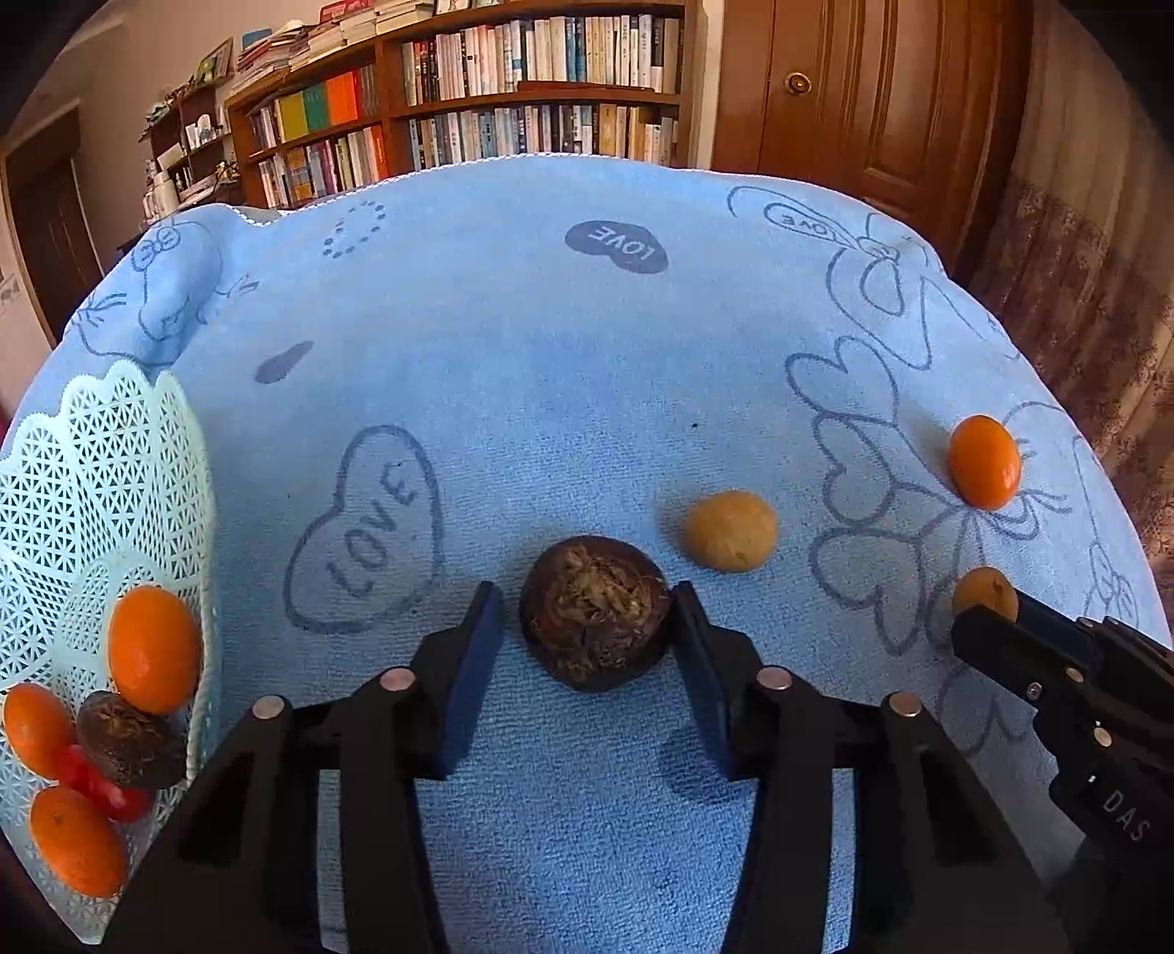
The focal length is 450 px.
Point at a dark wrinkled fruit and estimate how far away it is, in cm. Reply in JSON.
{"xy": [593, 607], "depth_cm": 10.6}
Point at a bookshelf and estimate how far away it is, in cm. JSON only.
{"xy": [393, 114], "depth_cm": 86.5}
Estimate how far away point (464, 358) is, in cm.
18.8
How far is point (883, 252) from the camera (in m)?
0.304
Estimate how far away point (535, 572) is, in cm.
11.7
